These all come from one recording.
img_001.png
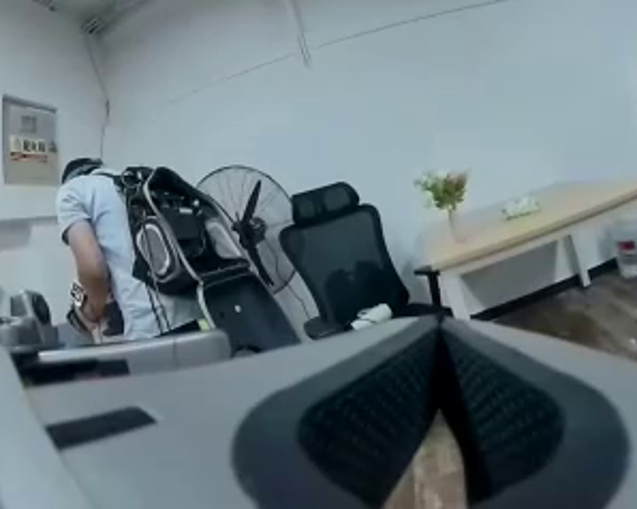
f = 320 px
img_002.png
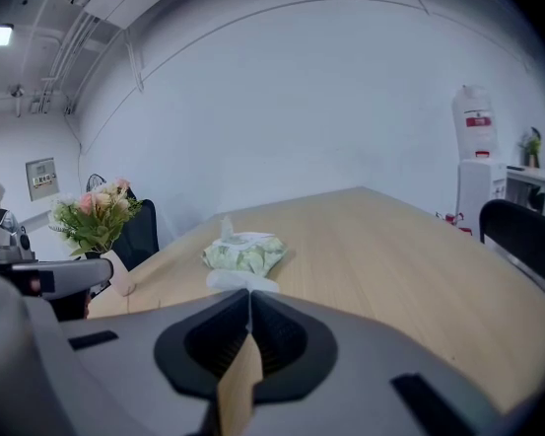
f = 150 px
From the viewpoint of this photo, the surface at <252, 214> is seventy-six centimetres away.
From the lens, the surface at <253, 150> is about eighty-five centimetres away.
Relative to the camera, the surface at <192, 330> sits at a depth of six centimetres.
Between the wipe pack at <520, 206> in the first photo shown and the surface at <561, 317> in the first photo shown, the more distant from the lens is the surface at <561, 317> in the first photo shown.
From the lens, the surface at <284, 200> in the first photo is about one hundred eighty-six centimetres away.
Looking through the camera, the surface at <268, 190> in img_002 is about ninety-two centimetres away.
